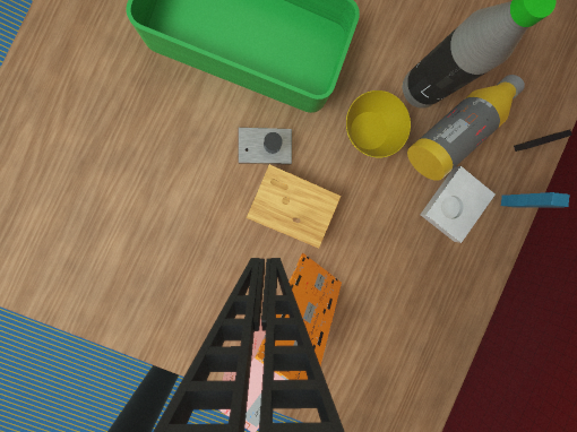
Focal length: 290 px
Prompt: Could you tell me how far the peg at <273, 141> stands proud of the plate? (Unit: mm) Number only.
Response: 20

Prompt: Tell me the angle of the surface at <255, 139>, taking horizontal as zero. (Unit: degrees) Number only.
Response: 0

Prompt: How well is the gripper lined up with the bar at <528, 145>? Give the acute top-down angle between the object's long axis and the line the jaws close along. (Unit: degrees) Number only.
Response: 16

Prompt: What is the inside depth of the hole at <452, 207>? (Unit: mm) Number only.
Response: 7

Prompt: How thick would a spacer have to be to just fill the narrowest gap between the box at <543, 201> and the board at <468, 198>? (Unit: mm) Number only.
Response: 23

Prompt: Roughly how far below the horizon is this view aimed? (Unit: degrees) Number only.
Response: 84

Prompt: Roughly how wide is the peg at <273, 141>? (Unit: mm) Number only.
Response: 23

